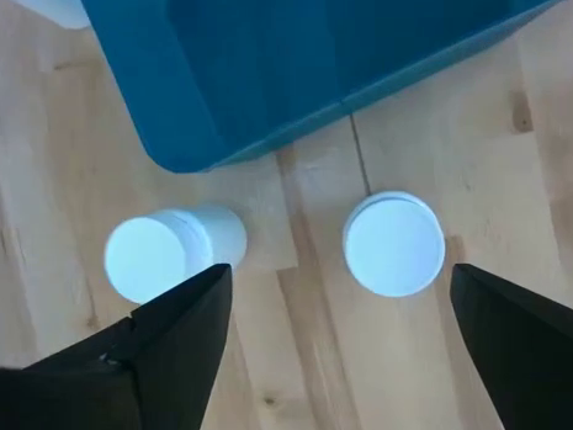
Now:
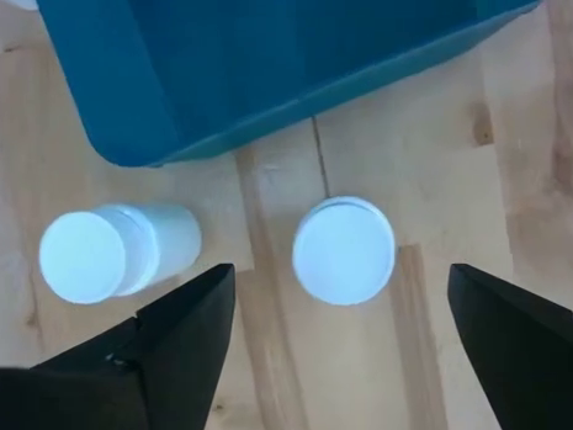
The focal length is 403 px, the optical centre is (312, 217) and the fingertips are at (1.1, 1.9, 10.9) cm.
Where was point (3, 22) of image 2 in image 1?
[52, 42]
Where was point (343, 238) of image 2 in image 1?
[395, 231]
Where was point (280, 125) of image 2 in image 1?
[318, 125]
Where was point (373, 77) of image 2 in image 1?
[408, 75]
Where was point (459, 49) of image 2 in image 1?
[494, 40]
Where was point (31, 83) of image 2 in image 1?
[80, 98]
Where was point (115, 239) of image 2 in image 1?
[174, 243]
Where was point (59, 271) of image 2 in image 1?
[125, 275]
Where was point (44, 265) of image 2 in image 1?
[109, 270]
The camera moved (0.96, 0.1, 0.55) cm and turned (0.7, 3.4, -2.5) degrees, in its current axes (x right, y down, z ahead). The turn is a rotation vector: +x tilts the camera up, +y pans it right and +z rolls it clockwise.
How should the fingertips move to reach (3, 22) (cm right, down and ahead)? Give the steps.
In image 1: (52, 42)
Lens distortion: small
Corrected for the turn = (52, 42) rotated by (-0.7, -3.4, 2.5) degrees = (27, 29)
Parallax in x = 27 - 3 = 24 px
Pixels from centre = 27 - 312 = -285 px
Depth = (focal length * move right - pixels from centre * move ahead) / parallax = (403 * 0.96 - (-285) * 0.55) / 24 = (386.88 - (-156.75)) / 24 = 543.63 / 24 = 22.7 cm
Right of the camera ≈ -17.7 cm
Down from the camera ≈ -11.1 cm
From the fingertips = (right, down, depth) - fingertips = (-17.7, -11.1, 22.7) - (1.1, 1.9, 10.9) = (-18.8, -13.0, 11.8) cm
Between the fingers? no
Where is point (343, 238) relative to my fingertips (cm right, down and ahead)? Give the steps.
In image 1: (395, 231)
Lens distortion: small
Corrected for the turn = (395, 231) rotated by (-0.7, -3.4, 2.5) degrees = (370, 239)
Parallax in x = 370 - 343 = 27 px
Pixels from centre = 370 - 312 = 58 px
Depth = (focal length * move right - pixels from centre * move ahead) / parallax = (403 * 0.96 - 58 * 0.55) / 27 = (386.88 - 31.9) / 27 = 354.98 / 27 = 13.1 cm
Right of the camera = (x - centre x) * depth / focal length = (343 - 312) * 13.1 / 403 = 1.0 cm
Down from the camera = (y - centre y) * depth / focal length = (238 - 217) * 13.1 / 403 = 0.7 cm
From the fingertips = (right, down, depth) - fingertips = (1.0, 0.7, 13.1) - (1.1, 1.9, 10.9) = (-0.1, -1.2, 2.2) cm
Between the fingers? no
